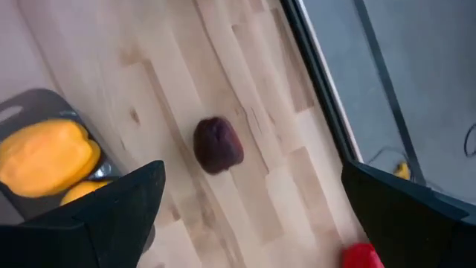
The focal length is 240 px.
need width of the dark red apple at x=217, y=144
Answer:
My estimate is 2.4 inches.
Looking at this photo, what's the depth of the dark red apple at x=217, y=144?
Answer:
Roughly 11.8 inches from the viewpoint.
